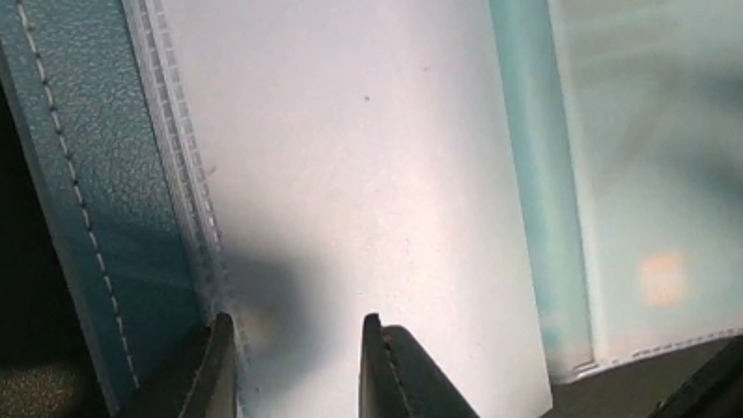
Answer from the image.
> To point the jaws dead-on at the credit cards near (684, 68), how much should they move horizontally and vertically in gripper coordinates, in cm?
6.6 cm right / 2.4 cm up
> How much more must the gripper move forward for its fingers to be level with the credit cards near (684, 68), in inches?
1.8 in
